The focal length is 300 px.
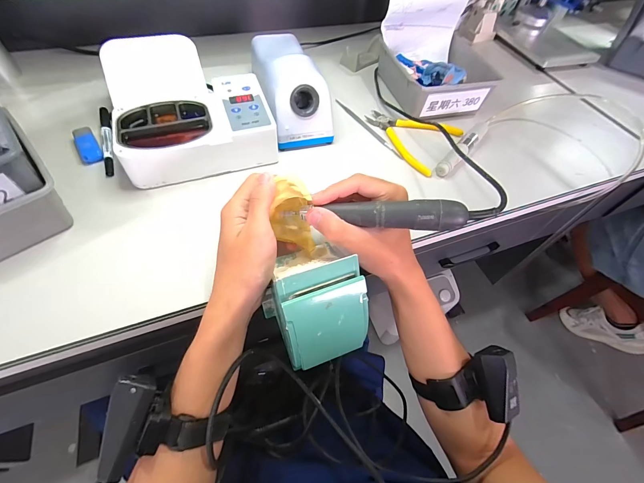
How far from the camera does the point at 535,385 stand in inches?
45.92

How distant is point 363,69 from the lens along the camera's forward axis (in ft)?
1.918

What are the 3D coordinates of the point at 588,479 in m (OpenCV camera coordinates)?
(0.939, 0.840, 1.072)

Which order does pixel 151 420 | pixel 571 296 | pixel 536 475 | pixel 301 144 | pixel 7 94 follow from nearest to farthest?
pixel 151 420, pixel 536 475, pixel 301 144, pixel 7 94, pixel 571 296

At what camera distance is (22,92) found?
0.501m

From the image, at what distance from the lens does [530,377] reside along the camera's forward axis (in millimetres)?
1175

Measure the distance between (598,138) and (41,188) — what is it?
0.863 m

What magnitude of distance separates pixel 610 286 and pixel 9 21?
1.555 m

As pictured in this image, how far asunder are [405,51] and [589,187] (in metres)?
0.382

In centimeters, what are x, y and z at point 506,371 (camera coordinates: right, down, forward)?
(18.2, 12.8, 30.0)

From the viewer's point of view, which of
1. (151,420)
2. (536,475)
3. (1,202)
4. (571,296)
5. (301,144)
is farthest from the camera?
(571,296)

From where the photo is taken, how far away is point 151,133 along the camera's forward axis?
1.242 ft

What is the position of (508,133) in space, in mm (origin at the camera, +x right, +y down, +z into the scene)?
(315, -181, 514)

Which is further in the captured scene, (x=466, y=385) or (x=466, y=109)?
(x=466, y=109)

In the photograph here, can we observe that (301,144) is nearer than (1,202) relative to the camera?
No

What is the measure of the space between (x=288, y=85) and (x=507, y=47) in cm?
61.2

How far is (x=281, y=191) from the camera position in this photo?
28.6cm

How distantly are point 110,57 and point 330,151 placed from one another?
32.2cm

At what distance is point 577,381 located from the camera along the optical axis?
3.848 ft

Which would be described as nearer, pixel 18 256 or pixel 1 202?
pixel 1 202

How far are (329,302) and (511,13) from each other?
92.1 cm

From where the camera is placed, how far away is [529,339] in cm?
125.1

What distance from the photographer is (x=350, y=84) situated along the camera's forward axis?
0.564 metres
